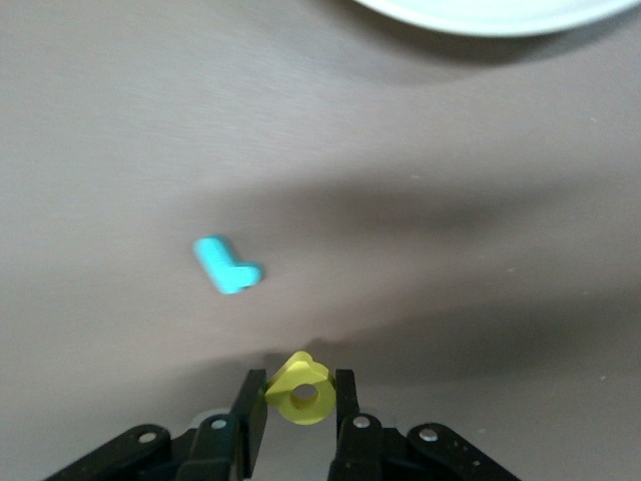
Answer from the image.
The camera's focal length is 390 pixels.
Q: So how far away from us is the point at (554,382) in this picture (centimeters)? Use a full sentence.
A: The photo places the point at (554,382) at a depth of 17.7 centimeters.
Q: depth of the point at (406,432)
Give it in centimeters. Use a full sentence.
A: By my estimate, the point at (406,432) is 18.3 centimeters from the camera.
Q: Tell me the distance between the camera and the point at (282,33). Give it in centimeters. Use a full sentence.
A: In camera coordinates, the point at (282,33) has a depth of 14.4 centimeters.
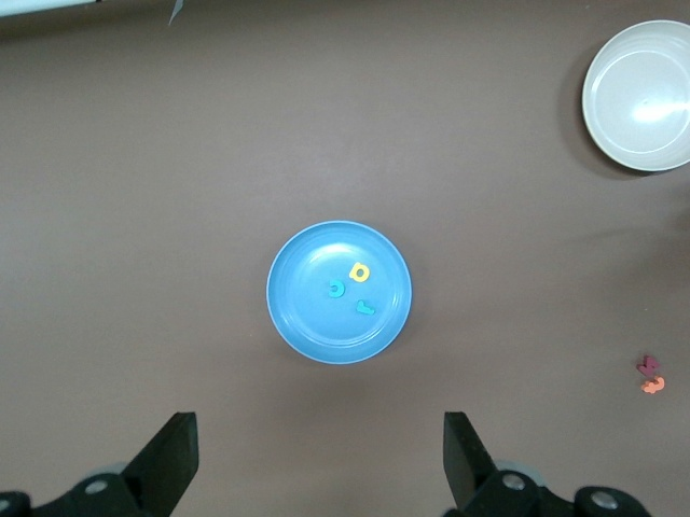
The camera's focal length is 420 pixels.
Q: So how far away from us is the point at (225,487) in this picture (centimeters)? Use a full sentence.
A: The photo places the point at (225,487) at a depth of 61.1 centimeters.
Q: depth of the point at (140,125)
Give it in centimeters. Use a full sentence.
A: By my estimate, the point at (140,125) is 57.8 centimeters from the camera.
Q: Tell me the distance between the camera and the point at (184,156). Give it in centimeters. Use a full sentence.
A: In camera coordinates, the point at (184,156) has a depth of 58.1 centimeters.
